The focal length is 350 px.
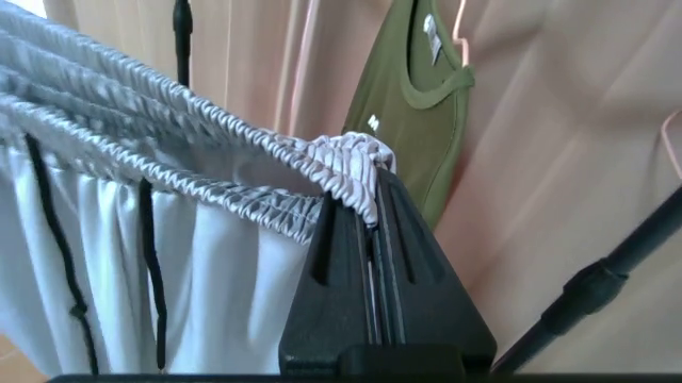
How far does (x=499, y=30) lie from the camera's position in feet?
1.282

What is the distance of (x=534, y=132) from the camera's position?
423mm

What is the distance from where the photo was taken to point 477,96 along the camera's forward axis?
1.444 ft

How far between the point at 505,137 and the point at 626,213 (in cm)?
16.6

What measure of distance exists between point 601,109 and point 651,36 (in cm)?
7.6

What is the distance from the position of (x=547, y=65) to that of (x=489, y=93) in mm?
68

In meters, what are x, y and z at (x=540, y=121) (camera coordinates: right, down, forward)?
(0.244, -0.085, 0.414)

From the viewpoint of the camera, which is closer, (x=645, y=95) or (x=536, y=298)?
(x=645, y=95)

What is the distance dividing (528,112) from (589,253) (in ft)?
0.701

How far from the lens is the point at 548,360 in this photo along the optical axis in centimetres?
58.9

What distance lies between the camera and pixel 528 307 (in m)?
0.552

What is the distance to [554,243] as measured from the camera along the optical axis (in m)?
0.476

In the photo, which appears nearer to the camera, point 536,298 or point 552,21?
point 552,21

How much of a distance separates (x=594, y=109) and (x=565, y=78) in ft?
0.153

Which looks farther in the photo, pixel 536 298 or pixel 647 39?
pixel 536 298

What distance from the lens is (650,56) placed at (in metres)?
0.333

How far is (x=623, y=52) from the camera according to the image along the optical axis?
0.342 meters

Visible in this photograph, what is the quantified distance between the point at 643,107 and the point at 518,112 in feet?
0.388

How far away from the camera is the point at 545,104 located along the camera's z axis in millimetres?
402

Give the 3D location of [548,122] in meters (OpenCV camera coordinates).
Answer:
(0.251, -0.083, 0.410)

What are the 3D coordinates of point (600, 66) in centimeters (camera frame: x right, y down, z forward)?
(27.4, -13.2, 35.7)
